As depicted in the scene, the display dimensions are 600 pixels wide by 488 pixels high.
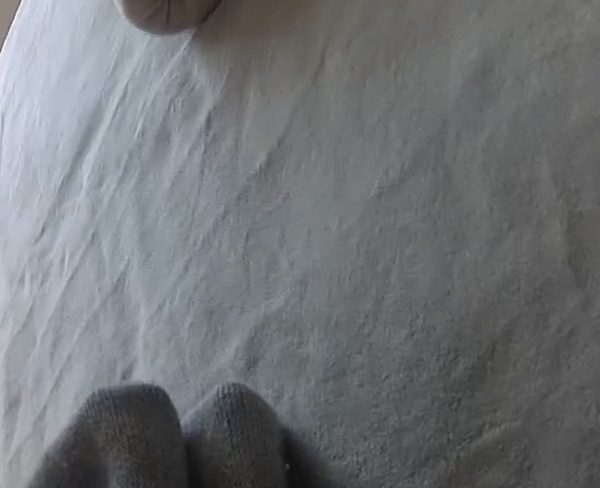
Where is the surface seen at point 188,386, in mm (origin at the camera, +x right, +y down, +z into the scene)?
(-41, 52, 212)

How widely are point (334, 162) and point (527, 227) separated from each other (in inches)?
2.83

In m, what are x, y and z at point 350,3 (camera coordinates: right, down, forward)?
(0.020, -0.081, 0.188)

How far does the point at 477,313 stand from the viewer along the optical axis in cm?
12.2

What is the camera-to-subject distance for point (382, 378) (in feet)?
0.45

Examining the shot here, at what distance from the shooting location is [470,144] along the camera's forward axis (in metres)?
0.14

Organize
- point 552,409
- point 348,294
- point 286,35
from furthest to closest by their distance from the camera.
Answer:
point 286,35 → point 348,294 → point 552,409

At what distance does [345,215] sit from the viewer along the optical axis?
16.6 centimetres

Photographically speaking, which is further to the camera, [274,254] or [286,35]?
[286,35]

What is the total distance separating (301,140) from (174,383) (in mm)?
104

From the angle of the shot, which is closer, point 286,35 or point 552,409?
point 552,409

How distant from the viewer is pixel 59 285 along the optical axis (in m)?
0.39

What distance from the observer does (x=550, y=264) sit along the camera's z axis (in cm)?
11.1

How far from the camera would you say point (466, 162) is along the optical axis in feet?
0.44

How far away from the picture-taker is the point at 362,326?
0.489 ft

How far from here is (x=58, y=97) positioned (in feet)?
1.78

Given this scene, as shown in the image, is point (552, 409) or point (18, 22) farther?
point (18, 22)

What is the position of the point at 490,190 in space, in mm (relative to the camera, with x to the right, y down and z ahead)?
(42, -13, 128)

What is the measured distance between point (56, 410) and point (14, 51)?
90.8cm

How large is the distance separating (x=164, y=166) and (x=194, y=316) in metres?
0.09

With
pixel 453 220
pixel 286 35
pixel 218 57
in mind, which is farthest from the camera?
pixel 218 57

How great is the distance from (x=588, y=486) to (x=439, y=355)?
0.04 m

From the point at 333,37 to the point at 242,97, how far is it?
2.14 inches
